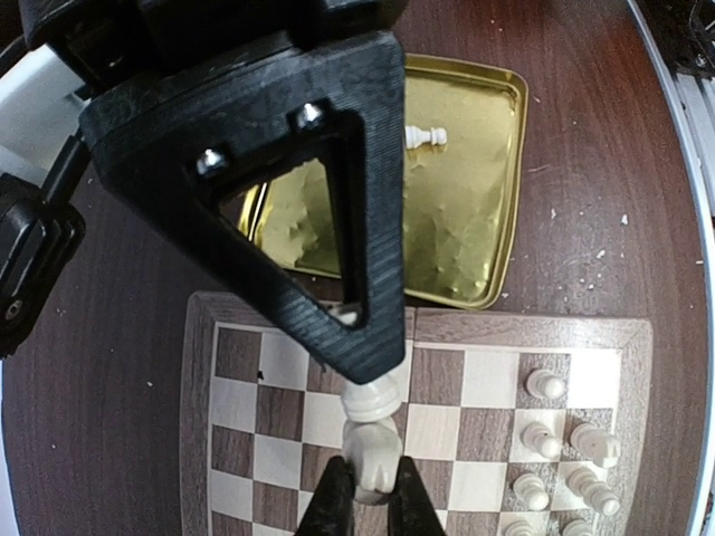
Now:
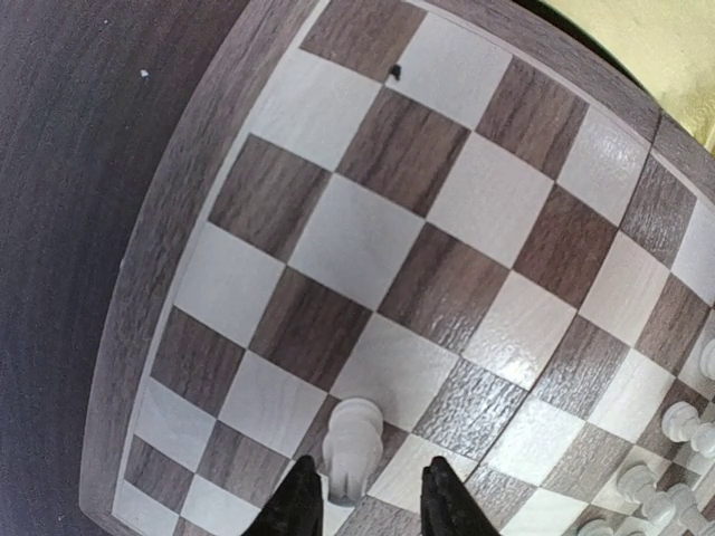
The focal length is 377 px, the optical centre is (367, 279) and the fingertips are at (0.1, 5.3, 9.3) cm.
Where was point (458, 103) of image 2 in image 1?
[293, 379]
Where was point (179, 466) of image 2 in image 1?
out of view
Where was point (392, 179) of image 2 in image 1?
[279, 428]
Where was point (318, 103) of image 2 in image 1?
[234, 402]
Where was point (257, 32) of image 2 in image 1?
[194, 371]
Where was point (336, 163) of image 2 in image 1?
[254, 429]
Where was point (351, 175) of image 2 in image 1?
[262, 432]
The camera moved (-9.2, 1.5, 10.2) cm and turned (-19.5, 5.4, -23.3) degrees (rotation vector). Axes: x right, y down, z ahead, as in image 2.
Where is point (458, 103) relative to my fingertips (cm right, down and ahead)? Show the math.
Same point in image 1: (293, 379)
Lens distortion: large, but it mostly cancels out here
With the camera's turn undone = (293, 379) rotated by (19.5, -5.4, 23.3) degrees = (249, 208)
Parallax in x = 249 - 458 = -209 px
Pixels from centre = 249 - 367 = -118 px
Depth = (focal length × move right - pixels from centre × move ahead) / parallax = (377 × (-9.2) - (-118) × 10.2) / (-209) = (-3468.4 - (-1203.6)) / (-209) = -2264.8 / (-209) = 10.8 cm
Right of the camera ≈ 2.9 cm
Down from the camera ≈ -5.5 cm
From the fingertips = (right, down, depth) - fingertips = (2.9, -5.5, 10.8) - (0.1, 5.3, 9.3) = (2.8, -10.8, 1.5) cm
Between the fingers? no
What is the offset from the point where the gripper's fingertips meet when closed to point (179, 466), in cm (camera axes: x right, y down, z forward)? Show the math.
Same point in image 1: out of view, so can't triangulate
Depth by eye ≈ 12.3 cm
Right of the camera ≈ -7.4 cm
Down from the camera ≈ 7.3 cm
From the fingertips = (right, down, depth) - fingertips = (-7.4, 7.3, 12.3) - (0.1, 5.3, 9.3) = (-7.5, 2.0, 3.0) cm
Between the fingers? no
